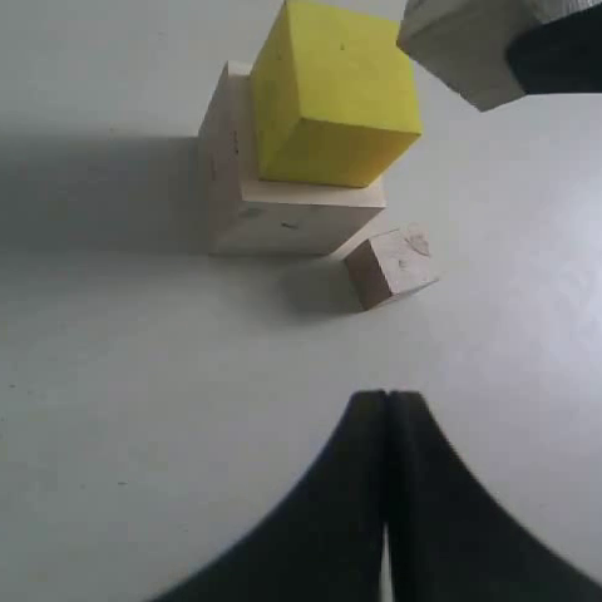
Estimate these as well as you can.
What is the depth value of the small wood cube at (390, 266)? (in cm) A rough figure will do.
~38 centimetres
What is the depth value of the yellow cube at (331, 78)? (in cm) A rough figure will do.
~27 centimetres
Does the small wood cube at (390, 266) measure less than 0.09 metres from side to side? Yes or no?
Yes
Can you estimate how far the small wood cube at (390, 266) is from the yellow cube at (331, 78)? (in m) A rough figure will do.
~0.14 metres
